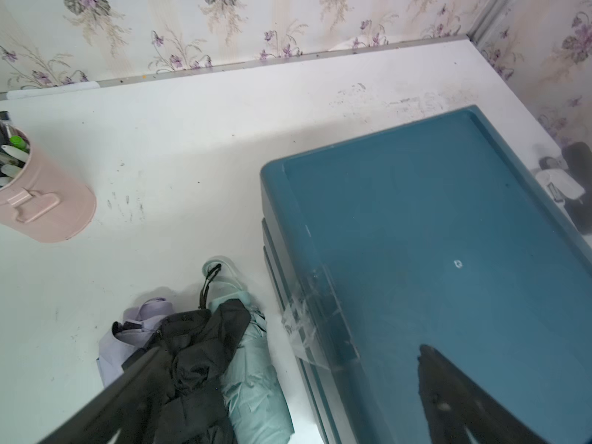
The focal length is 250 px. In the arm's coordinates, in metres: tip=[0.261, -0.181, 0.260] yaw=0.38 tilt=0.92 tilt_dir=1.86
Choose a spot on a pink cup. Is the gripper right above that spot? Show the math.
Pink cup: pixel (46, 204)
Going straight down, the gripper lands at: (273, 350)
Offset right in the picture ≈ -0.278 m
Offset up in the picture ≈ 0.148 m
Picture right, in the arm's axes = (cos(yaw), sin(yaw)) = (cos(0.38), sin(0.38)) = (0.929, 0.371)
Picture up, in the arm's axes = (-sin(yaw), cos(yaw)) = (-0.371, 0.929)
Move = offset right · picture right + offset up · picture up = -0.278 · (0.929, 0.371) + 0.148 · (-0.371, 0.929) = (-0.313, 0.034) m
Goal = tip + move = (0.261, -0.181) + (-0.313, 0.034) = (-0.052, -0.147) m
Length of the move = √((-0.313)² + 0.034²) = 0.315 m
Lined up (within 0.02 m)? 0.315 ≥ 0.02, so no
